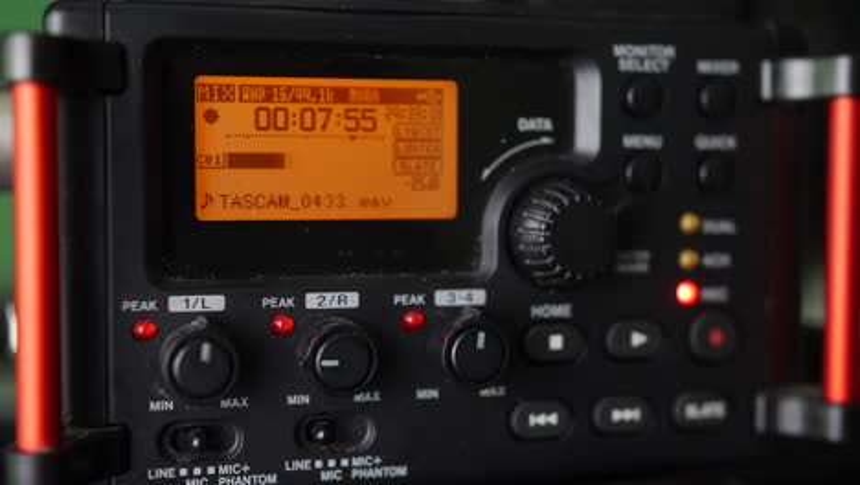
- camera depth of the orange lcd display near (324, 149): 0.329 m
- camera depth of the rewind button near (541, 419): 0.340 m
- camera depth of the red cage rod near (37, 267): 0.301 m
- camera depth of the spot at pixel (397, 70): 0.333 m
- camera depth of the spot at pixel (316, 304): 0.325 m
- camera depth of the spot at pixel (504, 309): 0.337 m
